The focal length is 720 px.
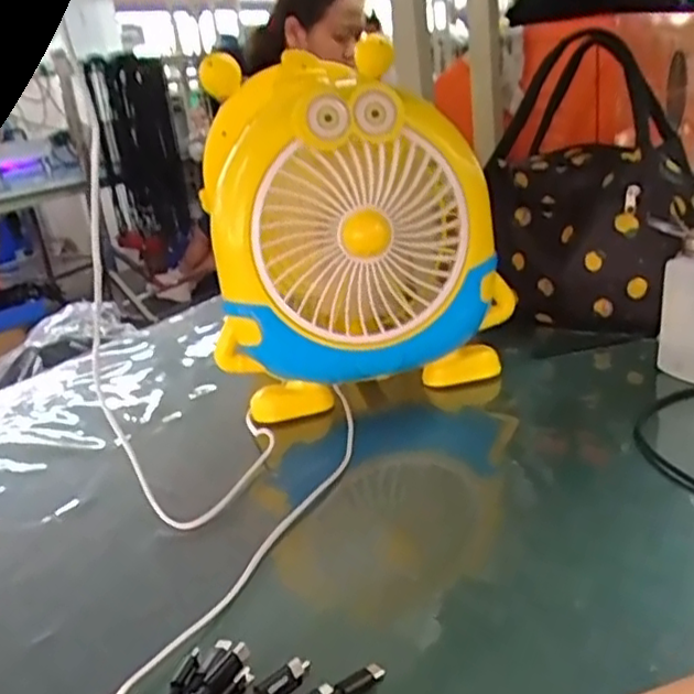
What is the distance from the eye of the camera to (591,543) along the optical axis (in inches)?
17.18

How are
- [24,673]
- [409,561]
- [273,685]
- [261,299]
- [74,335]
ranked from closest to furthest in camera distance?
[273,685] < [24,673] < [261,299] < [409,561] < [74,335]

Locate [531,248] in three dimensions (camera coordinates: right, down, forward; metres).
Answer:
(0.195, -0.104, 0.762)

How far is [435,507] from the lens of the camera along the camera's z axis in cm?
68.6

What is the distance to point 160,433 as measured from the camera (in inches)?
25.52

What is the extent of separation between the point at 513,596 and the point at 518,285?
0.435m

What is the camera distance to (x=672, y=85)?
1154mm

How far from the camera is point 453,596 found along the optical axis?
15.54 inches

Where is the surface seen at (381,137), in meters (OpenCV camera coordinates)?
(0.029, -0.173, 0.596)

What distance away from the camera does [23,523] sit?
0.536 m

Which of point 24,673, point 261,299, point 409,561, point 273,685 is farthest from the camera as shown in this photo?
point 409,561

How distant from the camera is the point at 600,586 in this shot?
40.3 cm

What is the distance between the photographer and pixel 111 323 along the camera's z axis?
1.399 meters

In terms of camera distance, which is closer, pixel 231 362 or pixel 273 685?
pixel 273 685

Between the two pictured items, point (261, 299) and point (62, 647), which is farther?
point (261, 299)

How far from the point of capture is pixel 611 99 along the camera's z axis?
0.868m

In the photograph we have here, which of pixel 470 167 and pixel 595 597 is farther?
pixel 470 167

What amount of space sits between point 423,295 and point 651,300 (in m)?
0.249

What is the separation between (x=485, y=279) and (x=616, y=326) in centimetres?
17.2

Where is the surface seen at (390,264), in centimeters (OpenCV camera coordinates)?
(3.7, -7.0, 61.8)

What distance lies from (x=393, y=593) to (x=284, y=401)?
206 millimetres

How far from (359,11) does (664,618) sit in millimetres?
1416

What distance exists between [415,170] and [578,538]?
0.336 m
